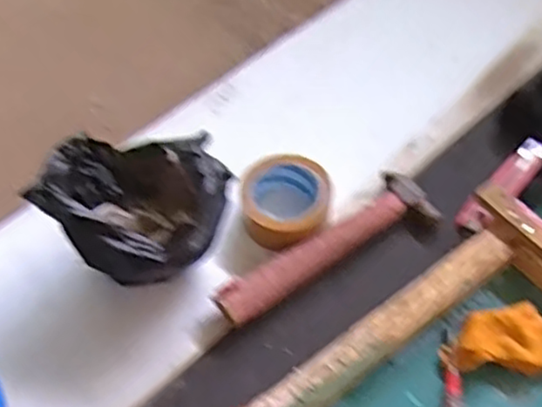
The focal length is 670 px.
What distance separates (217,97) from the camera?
82.7cm

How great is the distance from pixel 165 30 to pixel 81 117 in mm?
154

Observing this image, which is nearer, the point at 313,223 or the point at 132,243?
the point at 132,243

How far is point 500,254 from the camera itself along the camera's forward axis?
670 mm

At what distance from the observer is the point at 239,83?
0.845 m

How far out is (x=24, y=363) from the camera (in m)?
0.643

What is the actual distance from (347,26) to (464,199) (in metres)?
0.286

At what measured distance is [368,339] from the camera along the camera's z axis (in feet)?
2.042

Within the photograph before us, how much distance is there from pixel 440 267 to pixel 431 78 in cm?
31.0

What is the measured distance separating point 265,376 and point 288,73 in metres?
0.399

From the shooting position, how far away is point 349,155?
0.853 metres

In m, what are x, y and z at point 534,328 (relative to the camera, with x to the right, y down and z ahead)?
(0.251, 0.119, 0.624)

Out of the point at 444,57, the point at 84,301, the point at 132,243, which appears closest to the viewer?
the point at 132,243

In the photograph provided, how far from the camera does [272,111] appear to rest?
0.840 m

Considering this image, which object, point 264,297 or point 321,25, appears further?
point 321,25

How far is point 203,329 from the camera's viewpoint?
661 millimetres

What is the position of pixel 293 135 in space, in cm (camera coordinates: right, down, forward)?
(2.8, -8.4, 84.4)

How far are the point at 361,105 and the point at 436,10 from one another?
0.157 metres

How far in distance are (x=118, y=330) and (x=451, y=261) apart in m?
0.340

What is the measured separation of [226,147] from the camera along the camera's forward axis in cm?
80.9

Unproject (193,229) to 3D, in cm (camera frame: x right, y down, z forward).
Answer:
(-7.1, 2.4, 61.8)

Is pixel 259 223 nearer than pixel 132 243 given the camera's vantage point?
No

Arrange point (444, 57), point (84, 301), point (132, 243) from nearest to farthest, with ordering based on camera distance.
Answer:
point (132, 243) → point (84, 301) → point (444, 57)
